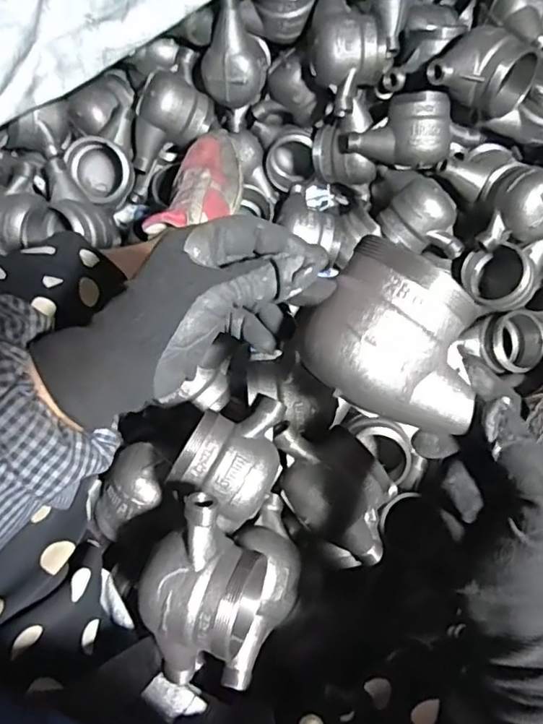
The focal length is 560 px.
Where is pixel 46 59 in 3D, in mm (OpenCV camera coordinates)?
(-259, -348, 649)

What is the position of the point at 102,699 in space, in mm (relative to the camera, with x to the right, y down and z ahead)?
(-109, 217, 364)

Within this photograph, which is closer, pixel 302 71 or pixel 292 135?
pixel 302 71

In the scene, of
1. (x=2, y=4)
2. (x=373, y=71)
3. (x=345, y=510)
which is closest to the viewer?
(x=345, y=510)

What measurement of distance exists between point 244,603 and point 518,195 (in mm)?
529

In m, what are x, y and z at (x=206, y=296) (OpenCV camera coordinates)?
(-0.033, -0.033, 0.283)

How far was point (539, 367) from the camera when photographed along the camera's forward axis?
2.325 feet

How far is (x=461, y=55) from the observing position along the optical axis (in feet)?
2.09

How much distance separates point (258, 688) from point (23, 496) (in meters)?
0.33

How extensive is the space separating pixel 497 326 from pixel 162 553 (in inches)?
19.84

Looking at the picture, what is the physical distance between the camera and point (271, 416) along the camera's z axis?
499 mm

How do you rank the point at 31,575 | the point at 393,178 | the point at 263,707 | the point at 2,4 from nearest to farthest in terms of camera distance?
the point at 31,575 → the point at 263,707 → the point at 2,4 → the point at 393,178

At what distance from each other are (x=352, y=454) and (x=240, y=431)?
10.5 cm

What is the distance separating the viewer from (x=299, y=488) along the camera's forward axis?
19.87 inches

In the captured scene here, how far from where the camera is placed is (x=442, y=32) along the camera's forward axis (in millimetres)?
688

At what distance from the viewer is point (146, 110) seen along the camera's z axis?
2.367 feet

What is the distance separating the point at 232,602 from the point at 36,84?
1.989 feet

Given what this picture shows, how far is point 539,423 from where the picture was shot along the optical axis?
312 millimetres

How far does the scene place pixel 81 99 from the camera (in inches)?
29.26

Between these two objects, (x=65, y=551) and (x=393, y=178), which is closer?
(x=65, y=551)

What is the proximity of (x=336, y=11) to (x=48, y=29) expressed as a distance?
0.34 m

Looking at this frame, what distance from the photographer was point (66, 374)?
0.28 m

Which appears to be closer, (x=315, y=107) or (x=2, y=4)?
(x=2, y=4)
